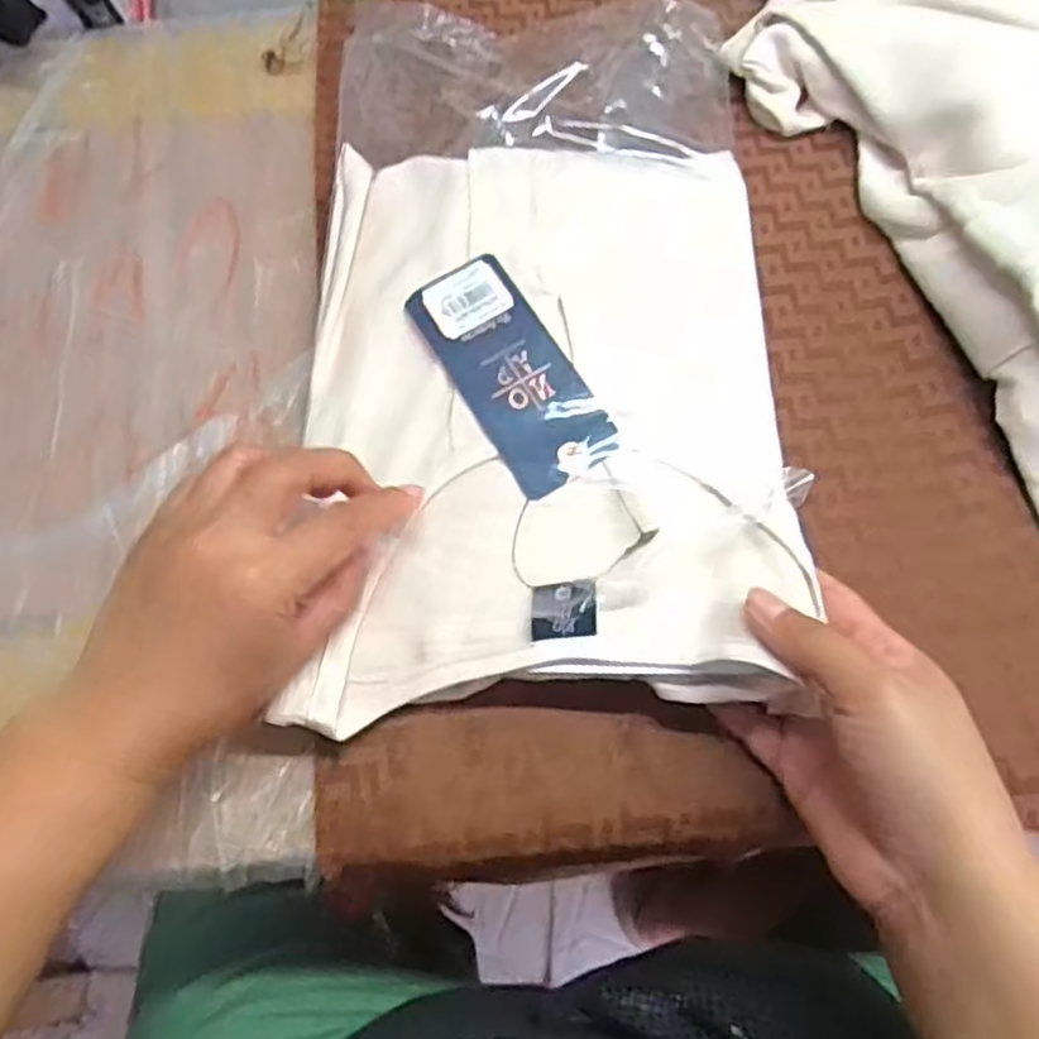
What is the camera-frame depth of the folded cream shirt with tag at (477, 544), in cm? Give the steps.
Edges: (349, 145), (349, 738)
True size across the view ≈ 26.0 cm
Size in pixels = 738 - 145 = 593 px
Focal length ≈ 860 px
Distance = focal length × true size / size in pixels = 860 × 26.0 / 593 = 37.7 cm
